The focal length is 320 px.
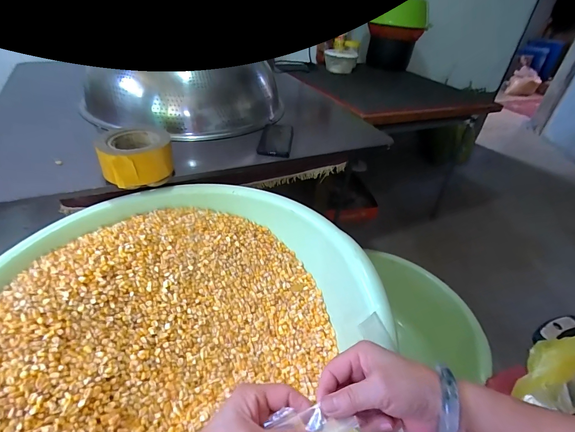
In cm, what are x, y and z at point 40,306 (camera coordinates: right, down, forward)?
(-34.2, 12.5, 44.6)

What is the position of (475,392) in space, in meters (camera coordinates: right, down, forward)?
(0.155, 0.145, 0.267)

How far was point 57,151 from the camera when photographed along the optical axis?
67.0 centimetres

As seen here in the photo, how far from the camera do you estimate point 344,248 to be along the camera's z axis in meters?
0.503

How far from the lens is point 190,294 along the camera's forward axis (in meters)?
0.555

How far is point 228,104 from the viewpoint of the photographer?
0.868 m

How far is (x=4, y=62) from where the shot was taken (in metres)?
1.297

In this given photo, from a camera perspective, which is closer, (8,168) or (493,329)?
(8,168)

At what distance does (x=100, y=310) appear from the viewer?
48.0 cm

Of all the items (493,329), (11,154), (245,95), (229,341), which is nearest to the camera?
(229,341)

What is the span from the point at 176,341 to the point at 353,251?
312 millimetres

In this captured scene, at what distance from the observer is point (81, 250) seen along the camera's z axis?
1.725 feet

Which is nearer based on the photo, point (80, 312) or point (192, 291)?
point (80, 312)

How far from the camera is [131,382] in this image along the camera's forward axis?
1.477 feet

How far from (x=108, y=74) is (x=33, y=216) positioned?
1.157 m

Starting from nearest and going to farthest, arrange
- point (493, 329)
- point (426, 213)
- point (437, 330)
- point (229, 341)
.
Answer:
1. point (229, 341)
2. point (437, 330)
3. point (493, 329)
4. point (426, 213)

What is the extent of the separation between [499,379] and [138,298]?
63.2 cm

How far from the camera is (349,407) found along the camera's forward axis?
268mm

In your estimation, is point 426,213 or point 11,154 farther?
point 426,213

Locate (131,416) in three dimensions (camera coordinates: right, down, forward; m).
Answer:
(-0.206, 0.264, 0.427)

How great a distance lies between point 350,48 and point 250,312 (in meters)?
1.405

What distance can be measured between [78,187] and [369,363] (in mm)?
554

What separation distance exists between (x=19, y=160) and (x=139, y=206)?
25.3cm
